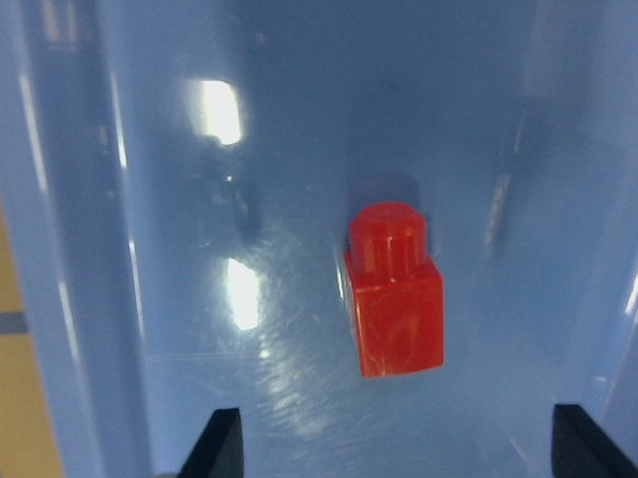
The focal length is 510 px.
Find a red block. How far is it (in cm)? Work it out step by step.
Location: (393, 277)
Endpoints: (384, 204), (408, 372)
Size in the image = sqrt((408 - 384)^2 + (372 - 204)^2) = 170 px
True size: about 5.9 cm
Distance = focal length * true size / size in the image = 510 * 5.9 / 170 = 17.7 cm
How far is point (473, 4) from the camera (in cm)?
15.7
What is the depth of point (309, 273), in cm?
18.8
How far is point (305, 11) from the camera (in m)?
0.150
